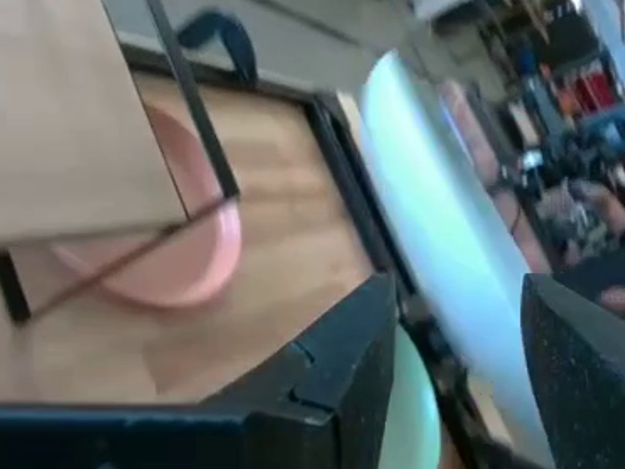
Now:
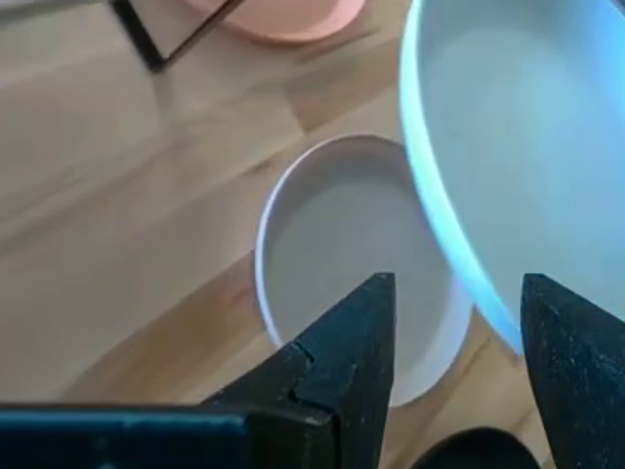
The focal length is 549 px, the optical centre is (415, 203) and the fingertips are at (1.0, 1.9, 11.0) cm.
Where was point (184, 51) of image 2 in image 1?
[54, 308]
